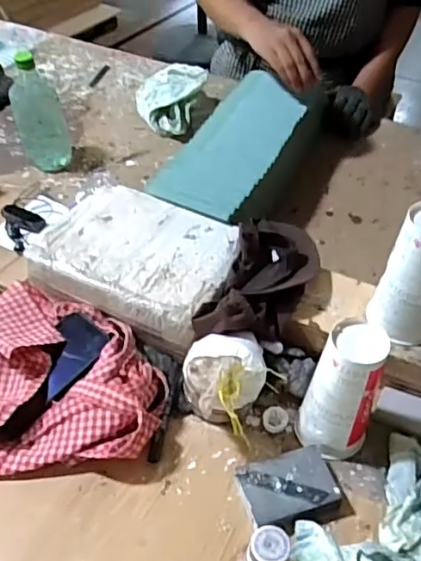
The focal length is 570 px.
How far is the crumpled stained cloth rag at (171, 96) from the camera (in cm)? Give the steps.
Endpoints: (185, 64), (159, 135)
Real size ≈ 15.4 cm
Size in the image = √((185 − 159)² + (135 − 64)²) = 76 px
Distance = focal length × real size ÷ size in the image = 570 × 15.4 ÷ 76 = 115.5 cm
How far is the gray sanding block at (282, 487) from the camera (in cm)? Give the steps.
Endpoints: (244, 504), (335, 477)
Real size ≈ 10.2 cm
Size in the image = √((335 − 244)² + (504 − 477)²) = 95 px
Distance = focal length × real size ÷ size in the image = 570 × 10.2 ÷ 95 = 61.2 cm
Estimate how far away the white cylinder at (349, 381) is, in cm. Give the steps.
Endpoints: (365, 322), (323, 457)
Real size ≈ 15.7 cm
Size in the image = √((365 − 323)² + (457 − 322)²) = 141 px
Distance = focal length × real size ÷ size in the image = 570 × 15.7 ÷ 141 = 63.5 cm
